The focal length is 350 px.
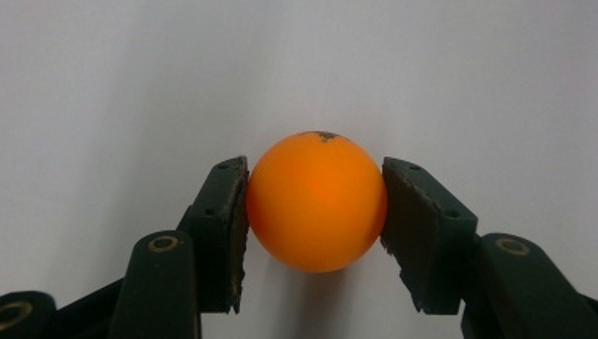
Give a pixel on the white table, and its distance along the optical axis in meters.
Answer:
(106, 67), 0.161 meters

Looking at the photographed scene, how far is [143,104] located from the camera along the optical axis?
0.513ft

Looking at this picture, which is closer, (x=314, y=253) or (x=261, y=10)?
(x=314, y=253)

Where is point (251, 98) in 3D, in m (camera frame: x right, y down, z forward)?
(-0.021, -0.032, 0.153)

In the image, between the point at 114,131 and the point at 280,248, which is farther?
the point at 114,131

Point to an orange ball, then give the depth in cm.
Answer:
(315, 202), 7.7 cm

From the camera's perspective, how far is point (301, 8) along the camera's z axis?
6.28 inches

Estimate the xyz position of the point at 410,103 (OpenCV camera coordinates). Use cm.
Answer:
(4.7, -2.8, 14.7)

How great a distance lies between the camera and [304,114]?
150mm

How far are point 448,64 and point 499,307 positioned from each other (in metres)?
0.12

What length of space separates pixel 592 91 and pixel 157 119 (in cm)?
18.3

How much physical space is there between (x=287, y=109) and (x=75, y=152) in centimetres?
9.9

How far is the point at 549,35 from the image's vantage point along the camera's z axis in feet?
0.49

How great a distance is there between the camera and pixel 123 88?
0.520 feet

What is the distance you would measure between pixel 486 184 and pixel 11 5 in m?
0.24

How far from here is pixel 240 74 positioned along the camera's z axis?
0.16 meters

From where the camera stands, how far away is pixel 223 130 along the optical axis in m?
0.15

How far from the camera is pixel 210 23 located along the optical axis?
16.2 cm

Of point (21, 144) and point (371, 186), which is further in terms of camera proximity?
point (21, 144)
